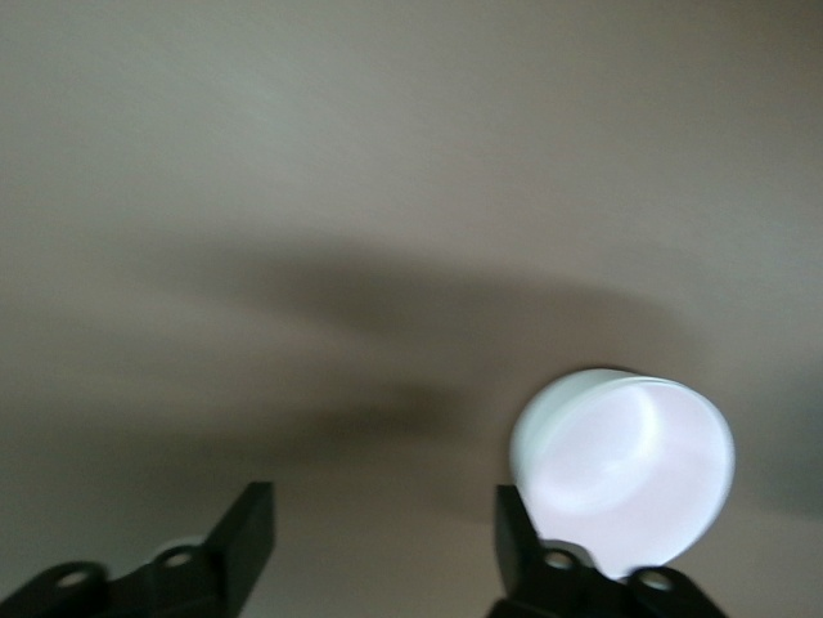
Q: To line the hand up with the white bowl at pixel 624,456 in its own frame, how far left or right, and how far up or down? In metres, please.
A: right: 0.145 metres and down: 0.043 metres
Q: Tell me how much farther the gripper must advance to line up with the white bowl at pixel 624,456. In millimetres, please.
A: 153 millimetres
